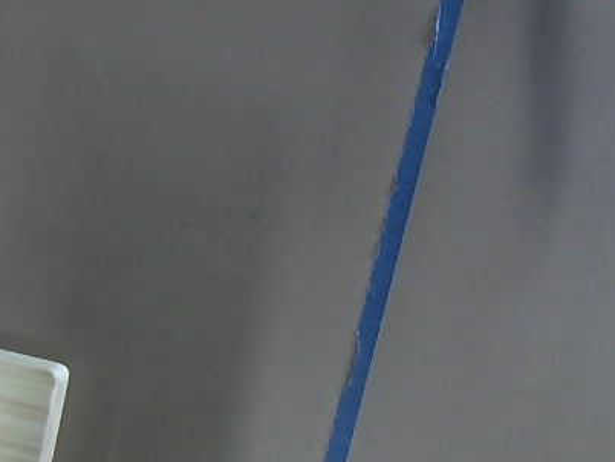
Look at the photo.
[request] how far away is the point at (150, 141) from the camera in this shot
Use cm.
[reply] 32.9
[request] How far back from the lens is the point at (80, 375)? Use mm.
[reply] 331
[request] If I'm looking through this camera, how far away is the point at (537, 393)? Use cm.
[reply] 32.1
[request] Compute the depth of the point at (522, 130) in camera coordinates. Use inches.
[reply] 12.6
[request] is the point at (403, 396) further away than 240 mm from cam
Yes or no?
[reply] yes
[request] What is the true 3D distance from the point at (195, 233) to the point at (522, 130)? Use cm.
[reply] 15.6
